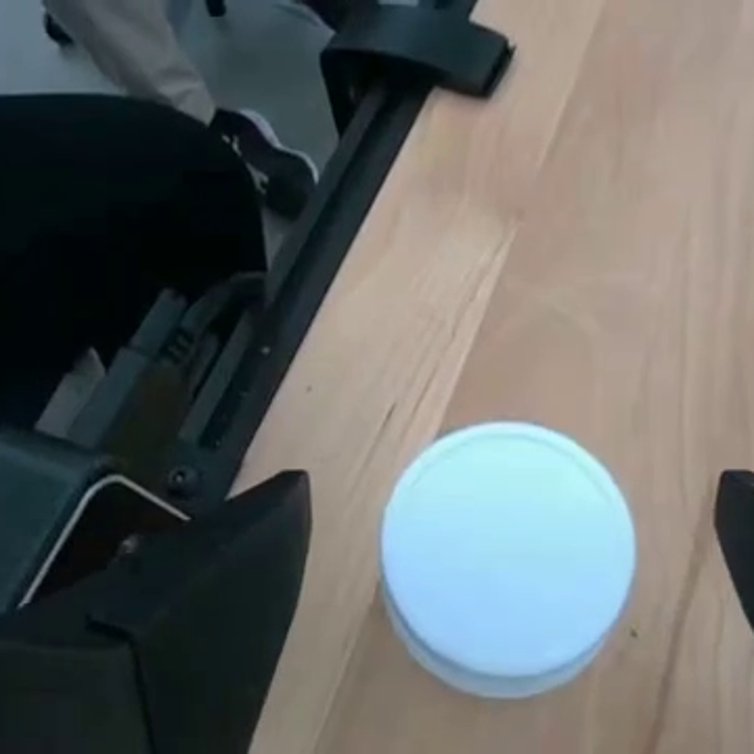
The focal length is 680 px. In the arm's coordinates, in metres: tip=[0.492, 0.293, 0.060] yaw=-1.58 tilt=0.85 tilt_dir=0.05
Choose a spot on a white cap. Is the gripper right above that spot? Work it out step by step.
White cap: pixel (509, 551)
Spot straight below the gripper: (511, 494)
Error right in the image ≈ -0.002 m
Error up in the image ≈ -0.014 m
Image right, in the arm's axes = (cos(yaw), sin(yaw)) = (cos(-1.58), sin(-1.58)) = (-0.009, -1.000)
Image up, in the arm's axes = (-sin(yaw), cos(yaw)) = (1.000, -0.009)
Move = error right * image right + error up * image up = -0.002 * (-0.009, -1.000) + (-0.014) * (1.000, -0.009) = (-0.014, 0.002) m
Goal = tip + move = (0.492, 0.293) + (-0.014, 0.002) = (0.478, 0.295) m
Length of the move = sqrt((-0.014)^2 + 0.002^2) = 0.014 m
Lined up (within 0.02 m)? 0.014 < 0.02, so yes
